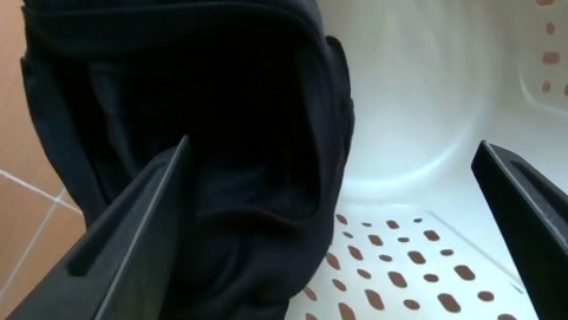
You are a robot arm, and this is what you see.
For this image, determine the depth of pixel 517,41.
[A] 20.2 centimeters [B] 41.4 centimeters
B
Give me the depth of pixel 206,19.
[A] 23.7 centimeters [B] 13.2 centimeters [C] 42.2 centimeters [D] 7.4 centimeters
B
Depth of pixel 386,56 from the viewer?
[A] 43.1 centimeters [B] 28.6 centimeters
A
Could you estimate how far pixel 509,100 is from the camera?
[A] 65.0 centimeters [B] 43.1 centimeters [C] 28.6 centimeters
B
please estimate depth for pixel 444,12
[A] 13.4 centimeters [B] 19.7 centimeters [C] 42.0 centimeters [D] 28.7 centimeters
C
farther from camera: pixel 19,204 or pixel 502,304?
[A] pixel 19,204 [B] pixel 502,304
A
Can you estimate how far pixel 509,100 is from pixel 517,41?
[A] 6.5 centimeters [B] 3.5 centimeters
A
